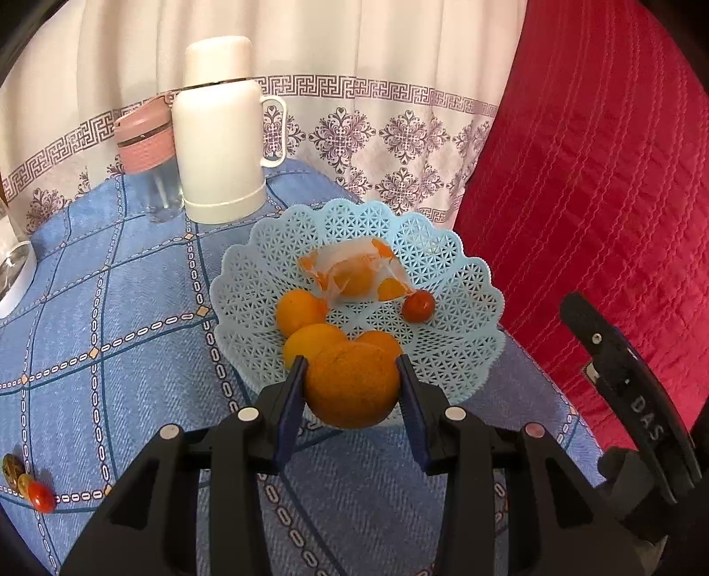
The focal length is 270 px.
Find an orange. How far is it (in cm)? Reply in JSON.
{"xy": [353, 379], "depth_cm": 9.3}
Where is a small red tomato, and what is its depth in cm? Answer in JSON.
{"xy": [419, 306], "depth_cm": 21.8}
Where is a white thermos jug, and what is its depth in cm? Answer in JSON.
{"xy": [217, 113], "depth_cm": 22.9}
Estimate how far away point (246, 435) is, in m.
0.065
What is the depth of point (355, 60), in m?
0.382
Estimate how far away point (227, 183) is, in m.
0.295
